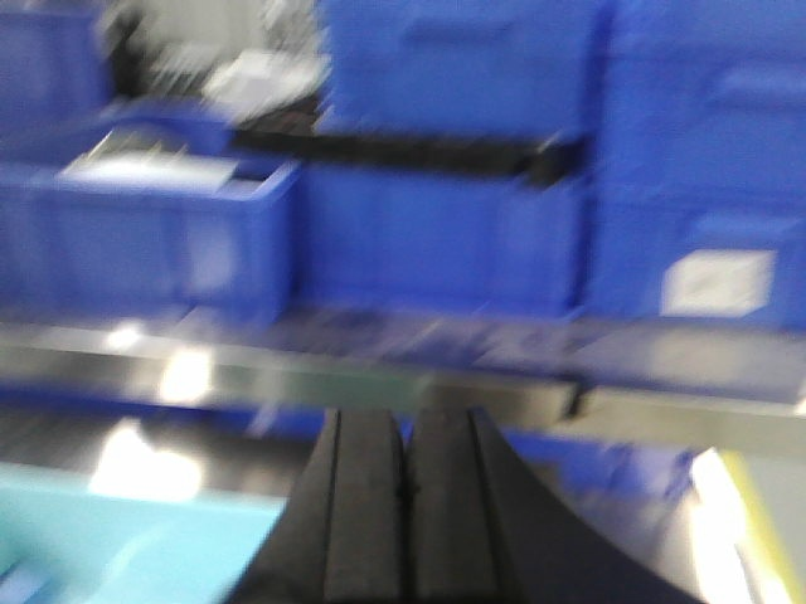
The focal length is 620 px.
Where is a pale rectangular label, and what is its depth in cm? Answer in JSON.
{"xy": [718, 283], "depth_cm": 70.4}
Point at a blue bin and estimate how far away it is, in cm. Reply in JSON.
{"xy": [756, 151], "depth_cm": 63.5}
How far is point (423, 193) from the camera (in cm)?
70.5
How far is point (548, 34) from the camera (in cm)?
64.1
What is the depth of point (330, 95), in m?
0.692
